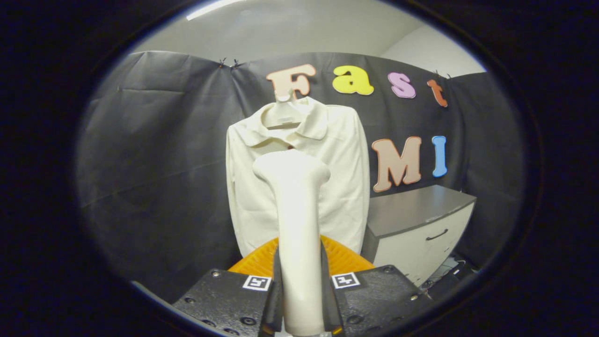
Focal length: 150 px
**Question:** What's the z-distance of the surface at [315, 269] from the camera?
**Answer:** Roughly 0.089 metres.

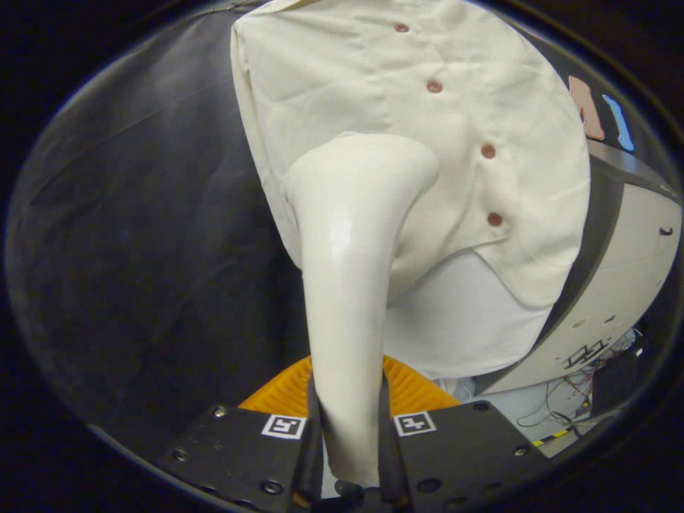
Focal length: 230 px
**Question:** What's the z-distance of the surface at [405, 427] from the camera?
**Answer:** Roughly 0.057 metres.

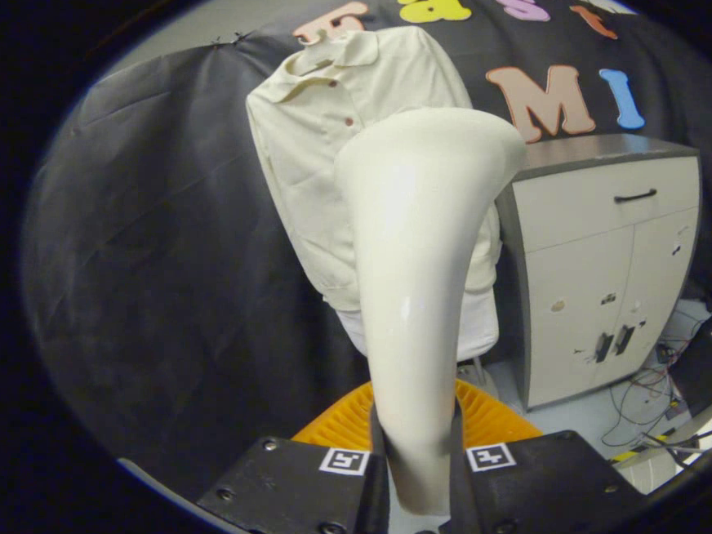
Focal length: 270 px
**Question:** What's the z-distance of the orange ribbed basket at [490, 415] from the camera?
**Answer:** Roughly 0.085 metres.

